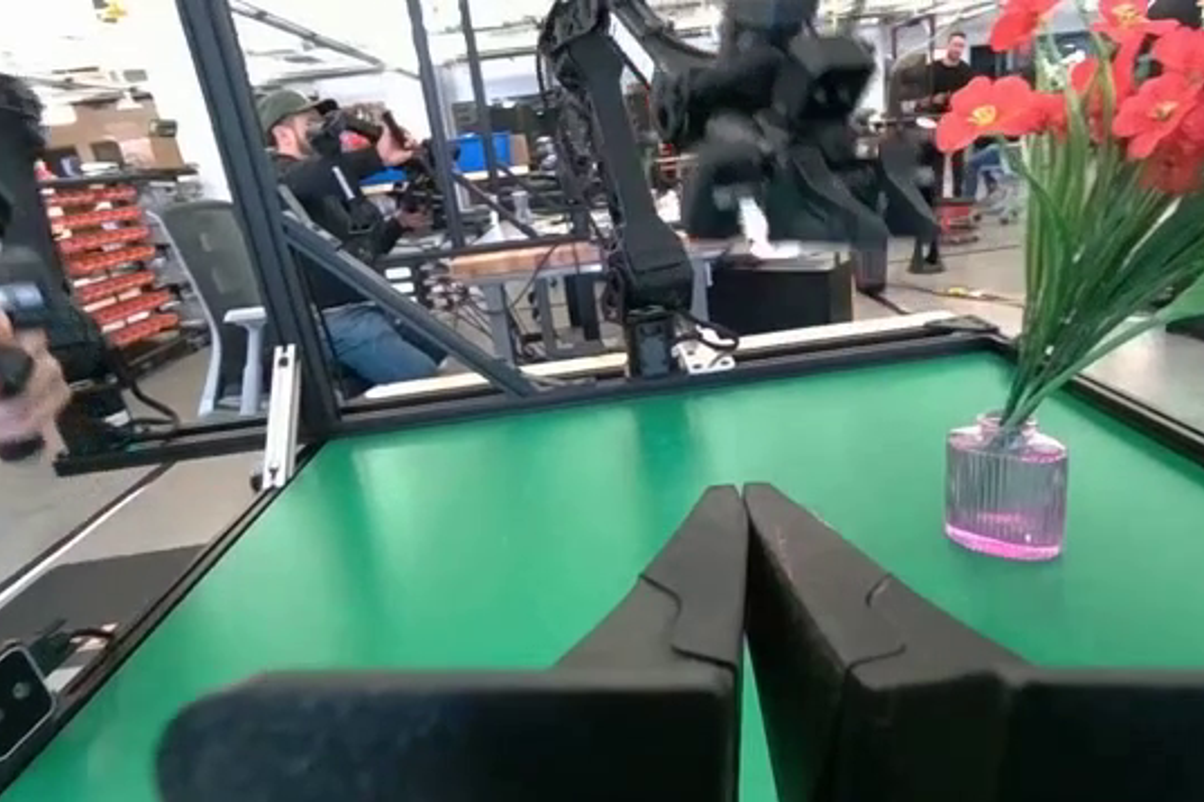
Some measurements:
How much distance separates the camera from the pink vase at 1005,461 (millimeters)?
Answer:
416
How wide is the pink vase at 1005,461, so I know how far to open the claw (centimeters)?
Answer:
7
